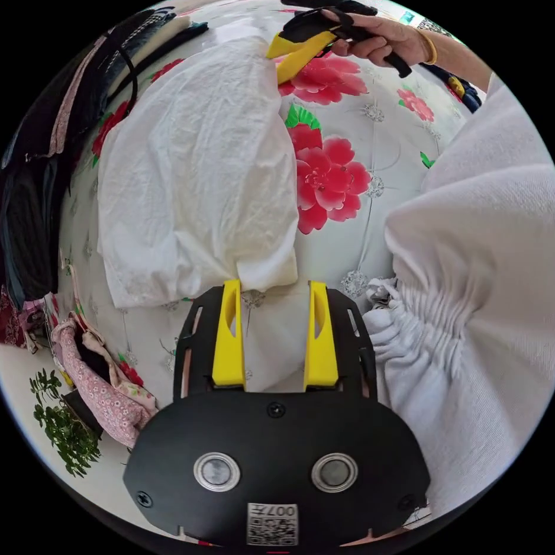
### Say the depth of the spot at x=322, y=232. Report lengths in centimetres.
approx. 23.9 centimetres

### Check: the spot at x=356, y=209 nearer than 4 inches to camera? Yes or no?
no

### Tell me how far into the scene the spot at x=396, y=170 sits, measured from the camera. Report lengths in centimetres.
approx. 20.7 centimetres

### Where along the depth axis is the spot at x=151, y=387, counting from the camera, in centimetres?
approx. 32.3 centimetres

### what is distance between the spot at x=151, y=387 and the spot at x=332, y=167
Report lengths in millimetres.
approx. 659 millimetres

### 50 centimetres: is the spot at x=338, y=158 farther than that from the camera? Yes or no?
no

